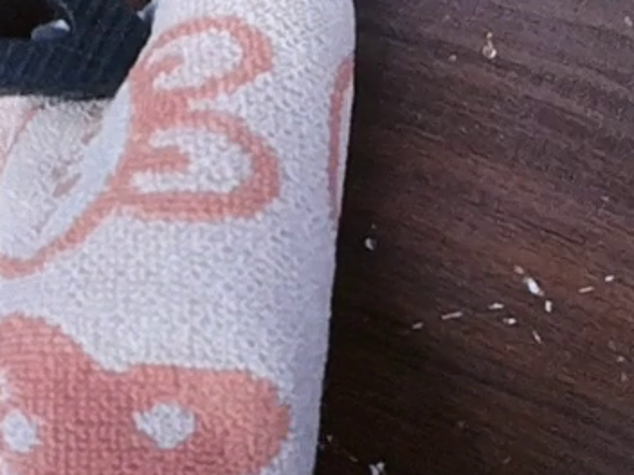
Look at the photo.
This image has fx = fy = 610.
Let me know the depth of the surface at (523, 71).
Roughly 0.129 meters

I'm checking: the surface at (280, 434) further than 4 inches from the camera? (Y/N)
N

